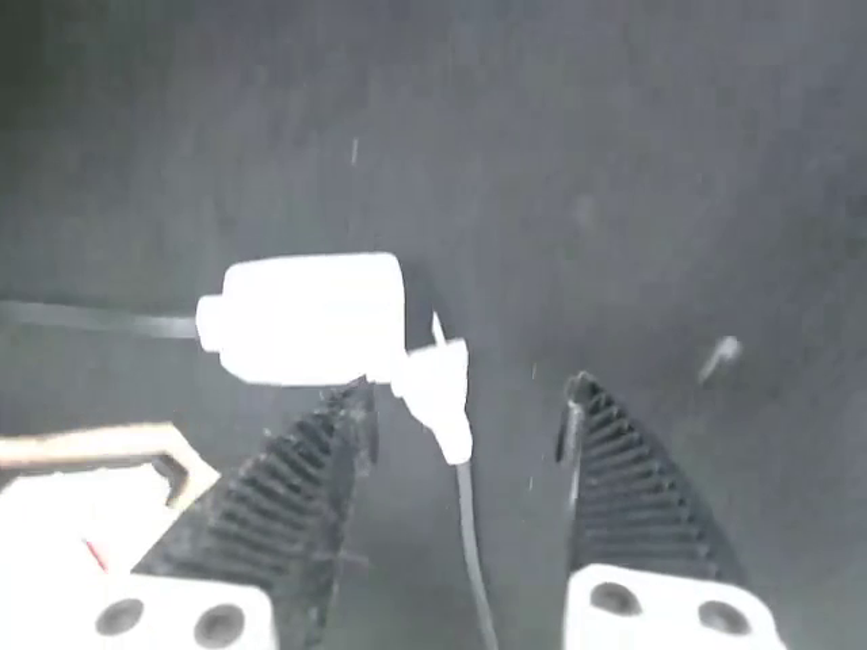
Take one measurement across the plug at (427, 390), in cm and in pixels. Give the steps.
Real span ≈ 2.5 cm
Opposite edges: (392, 392), (468, 388)
Span in the image = sqrt((468 - 392)^2 + (392 - 388)^2) = 76 px
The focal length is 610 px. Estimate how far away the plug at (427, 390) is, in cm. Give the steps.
Distance = focal length * real span / span in the image = 610 * 2.5 / 76 = 20.1 cm
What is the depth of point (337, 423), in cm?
11.2
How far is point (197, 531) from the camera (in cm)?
8.5
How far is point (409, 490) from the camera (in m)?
0.217
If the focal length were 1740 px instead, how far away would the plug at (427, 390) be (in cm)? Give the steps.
Distance = focal length * real span / span in the image = 1740 * 2.5 / 76 = 57.2 cm
